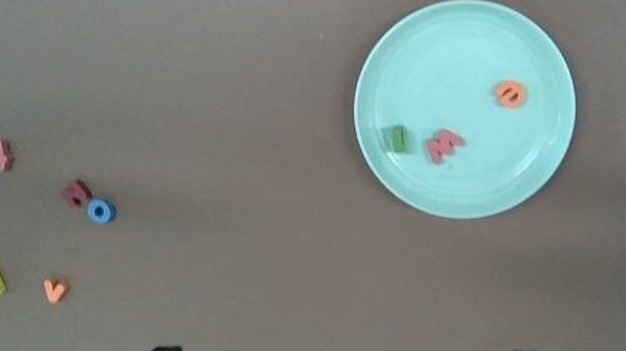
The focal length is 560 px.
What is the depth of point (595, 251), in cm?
54.3
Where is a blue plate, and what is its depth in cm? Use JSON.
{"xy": [432, 72], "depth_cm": 51.8}
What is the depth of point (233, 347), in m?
0.607
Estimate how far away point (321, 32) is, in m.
0.525
